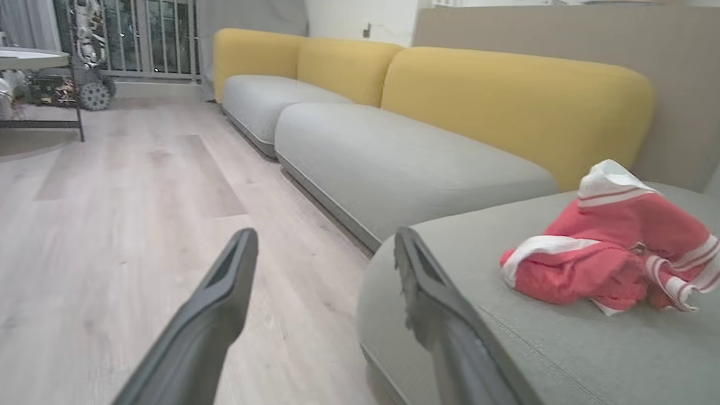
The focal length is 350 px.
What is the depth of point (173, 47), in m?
3.309
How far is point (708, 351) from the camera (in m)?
0.375
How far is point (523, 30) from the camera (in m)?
1.487
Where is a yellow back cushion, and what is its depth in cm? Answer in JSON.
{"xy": [562, 111], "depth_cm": 110.3}
